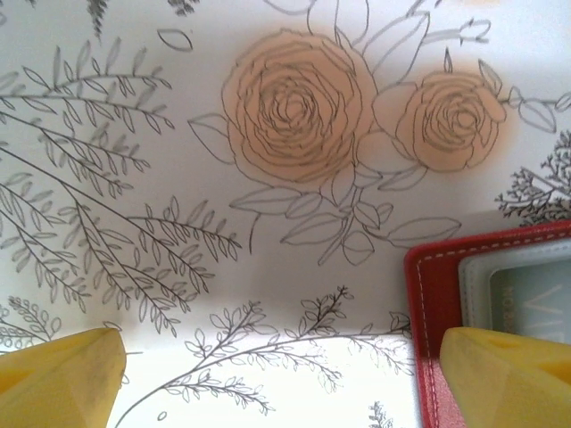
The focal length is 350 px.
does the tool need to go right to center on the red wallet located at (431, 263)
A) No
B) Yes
B
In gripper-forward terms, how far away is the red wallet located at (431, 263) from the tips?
10 mm.
